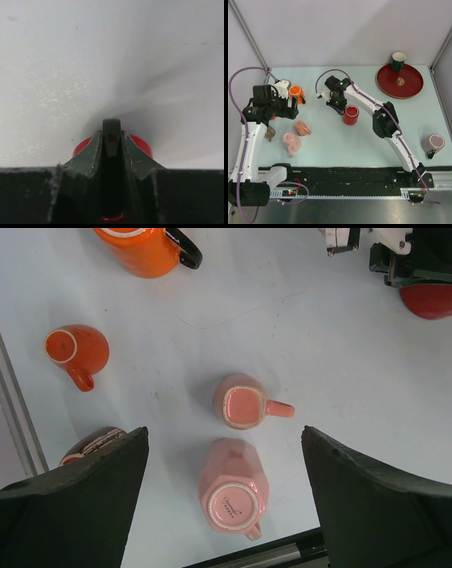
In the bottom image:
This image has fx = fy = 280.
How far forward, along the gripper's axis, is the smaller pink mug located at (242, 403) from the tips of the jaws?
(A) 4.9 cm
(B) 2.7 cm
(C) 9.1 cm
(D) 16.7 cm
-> (C)
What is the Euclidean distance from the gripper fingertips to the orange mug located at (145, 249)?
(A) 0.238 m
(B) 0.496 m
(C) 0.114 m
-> (A)
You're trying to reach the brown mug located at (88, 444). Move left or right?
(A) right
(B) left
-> (B)
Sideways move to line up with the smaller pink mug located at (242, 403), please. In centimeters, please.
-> Right: 1.6 cm.
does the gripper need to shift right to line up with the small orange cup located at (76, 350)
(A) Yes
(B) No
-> (B)
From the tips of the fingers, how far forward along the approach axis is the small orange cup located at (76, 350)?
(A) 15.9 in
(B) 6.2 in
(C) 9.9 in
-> (B)
